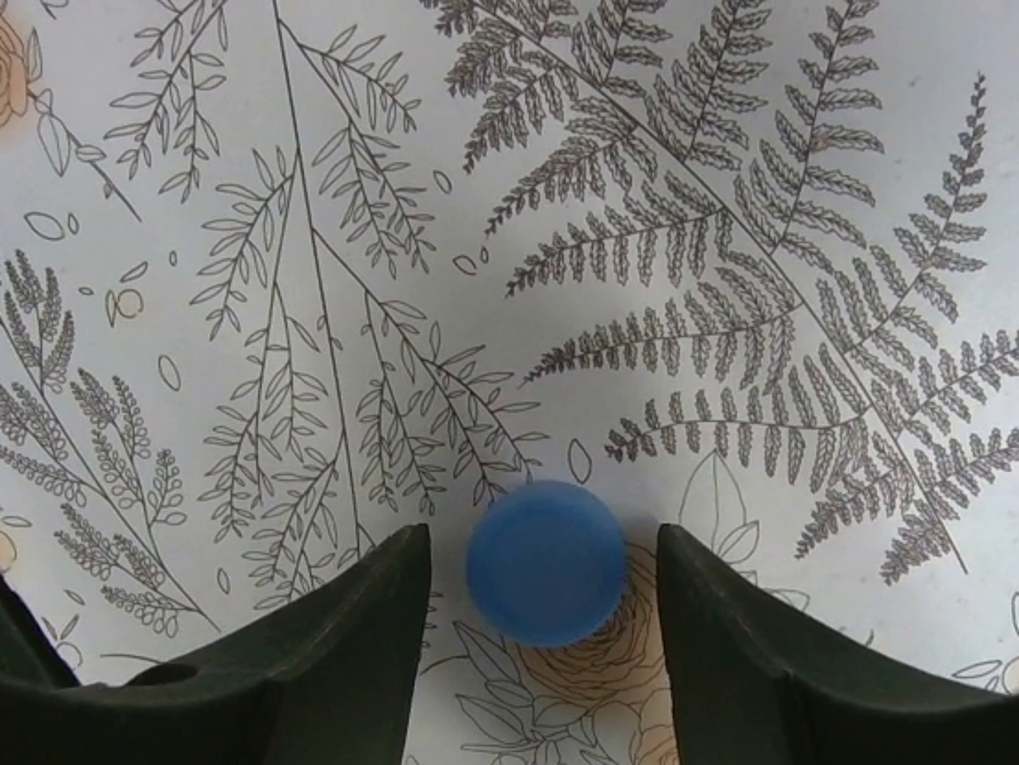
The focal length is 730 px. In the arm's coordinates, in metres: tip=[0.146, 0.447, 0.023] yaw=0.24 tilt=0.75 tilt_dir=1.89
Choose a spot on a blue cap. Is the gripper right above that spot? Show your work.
Blue cap: at (544, 561)
Going straight down, the gripper lands at: (541, 543)
Offset right in the picture ~ 0.001 m
Offset up in the picture ~ 0.000 m
Picture right, in the arm's axes = (cos(yaw), sin(yaw)) = (cos(0.24), sin(0.24)) = (0.971, 0.238)
Picture up, in the arm's axes = (-sin(yaw), cos(yaw)) = (-0.238, 0.971)
Move = offset right * picture right + offset up * picture up = 0.001 * (0.971, 0.238) + 0.000 * (-0.238, 0.971) = (0.001, 0.000) m
Goal = tip + move = (0.146, 0.447) + (0.001, 0.000) = (0.147, 0.447) m
Length of the move = sqrt(0.001**2 + 0.000**2) = 0.001 m
Lined up (within 0.02 m)? 0.001 < 0.02, so yes
